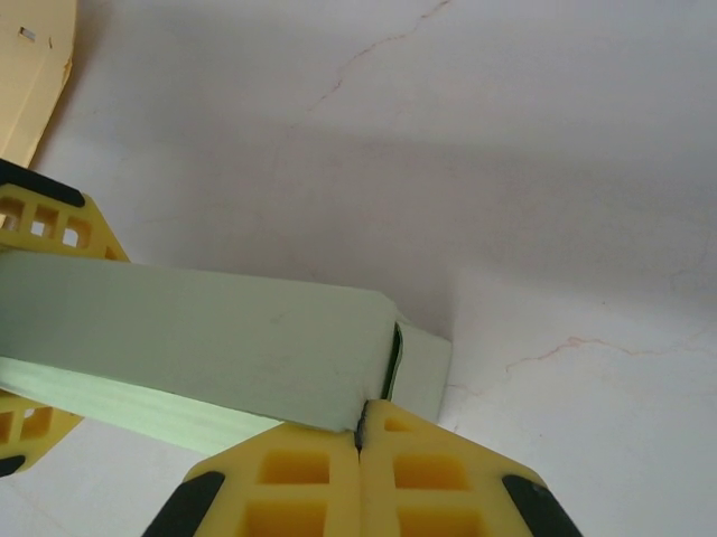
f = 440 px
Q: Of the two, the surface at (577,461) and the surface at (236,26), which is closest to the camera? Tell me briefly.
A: The surface at (577,461) is in front.
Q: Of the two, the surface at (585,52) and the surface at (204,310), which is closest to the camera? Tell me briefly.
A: The surface at (204,310) is in front.
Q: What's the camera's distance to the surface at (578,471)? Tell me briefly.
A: About 175 mm from the camera.
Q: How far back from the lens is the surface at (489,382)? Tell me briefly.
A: Depth: 189 mm.
